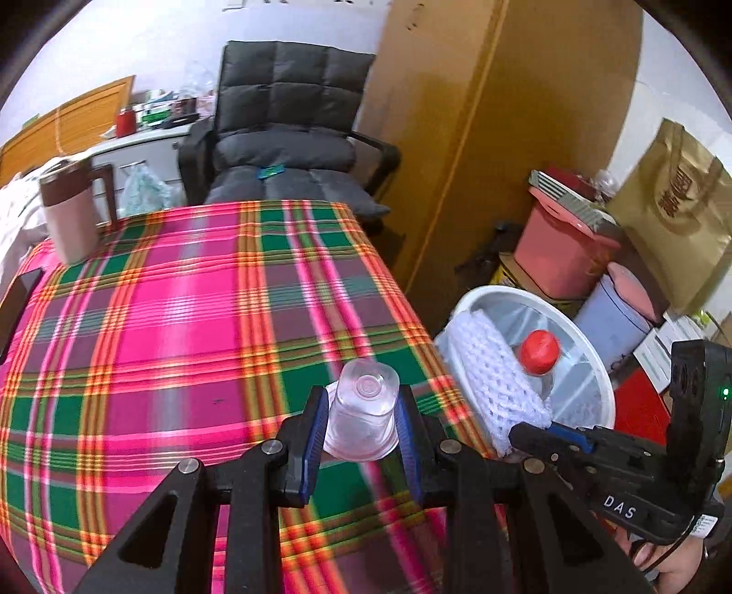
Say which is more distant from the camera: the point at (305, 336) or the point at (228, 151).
The point at (228, 151).
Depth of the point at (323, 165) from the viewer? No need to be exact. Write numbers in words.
Sixty-nine centimetres.
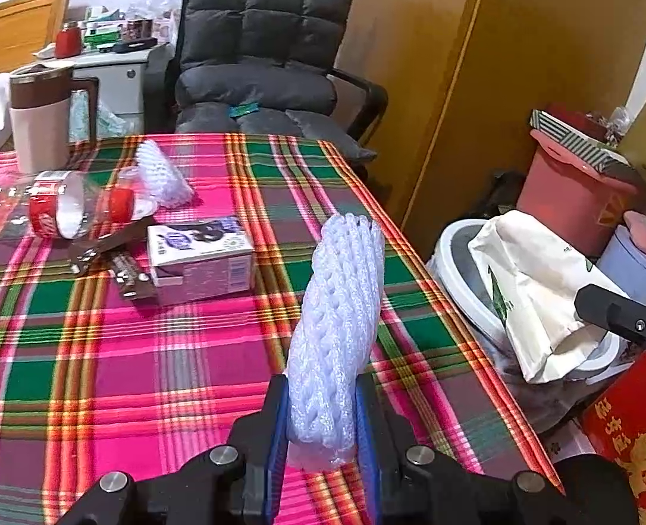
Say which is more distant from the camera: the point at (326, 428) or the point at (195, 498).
The point at (326, 428).
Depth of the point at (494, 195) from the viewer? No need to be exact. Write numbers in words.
Seventy-five centimetres.
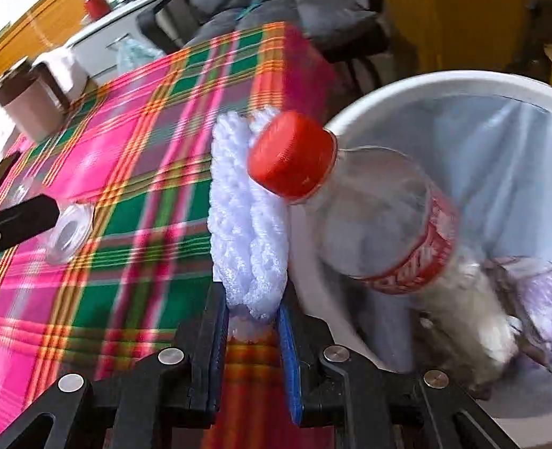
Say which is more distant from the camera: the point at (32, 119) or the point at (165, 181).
The point at (32, 119).
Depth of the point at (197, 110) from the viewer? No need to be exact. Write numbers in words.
Twenty-nine centimetres.
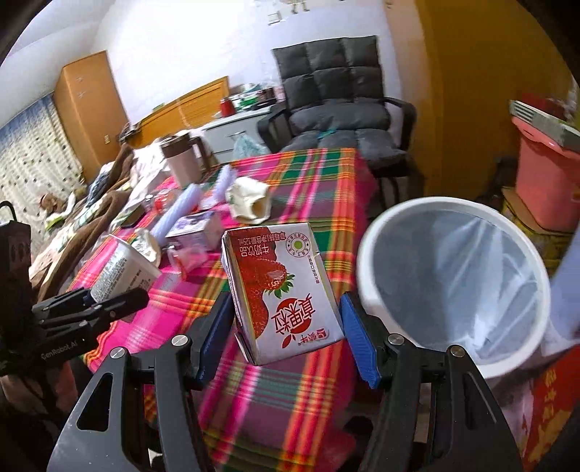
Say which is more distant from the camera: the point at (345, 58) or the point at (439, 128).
The point at (345, 58).
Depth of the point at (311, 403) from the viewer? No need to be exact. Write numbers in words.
Thirteen centimetres.
